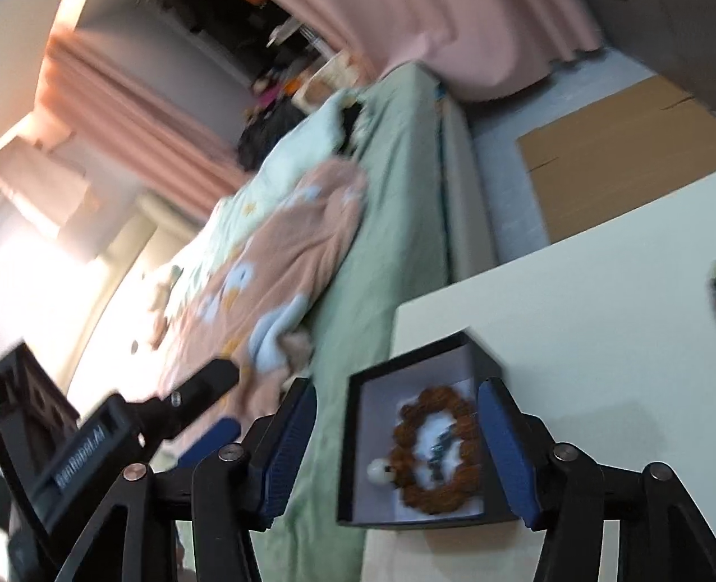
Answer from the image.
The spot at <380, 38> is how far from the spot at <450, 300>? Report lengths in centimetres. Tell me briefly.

About 139.6 centimeters.

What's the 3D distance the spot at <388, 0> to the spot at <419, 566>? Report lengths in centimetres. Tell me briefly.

Around 163.3 centimeters, point to point.

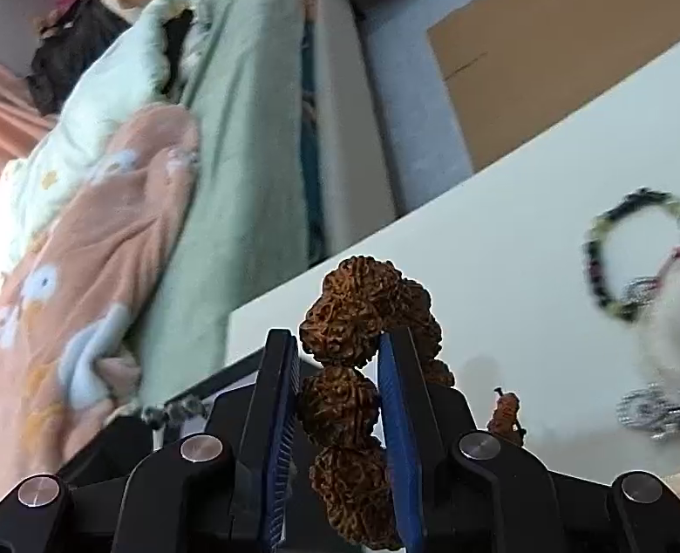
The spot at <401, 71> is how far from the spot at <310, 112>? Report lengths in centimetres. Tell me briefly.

About 51.3 centimeters.

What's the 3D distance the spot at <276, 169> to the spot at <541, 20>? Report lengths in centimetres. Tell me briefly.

Around 74.9 centimeters, point to point.

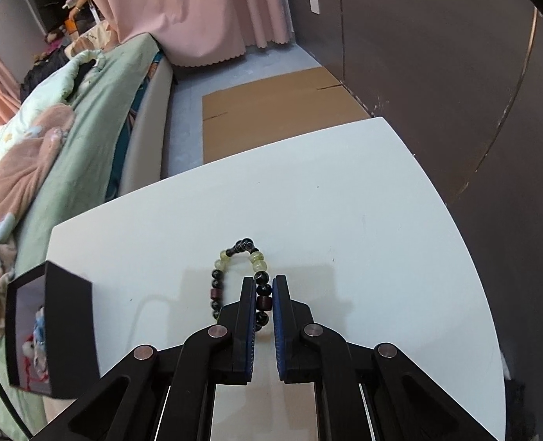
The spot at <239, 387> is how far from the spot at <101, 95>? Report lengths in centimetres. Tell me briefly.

About 71.7 centimeters.

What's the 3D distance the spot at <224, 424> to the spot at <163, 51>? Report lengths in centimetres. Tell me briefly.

Around 150.7 centimeters, point to point.

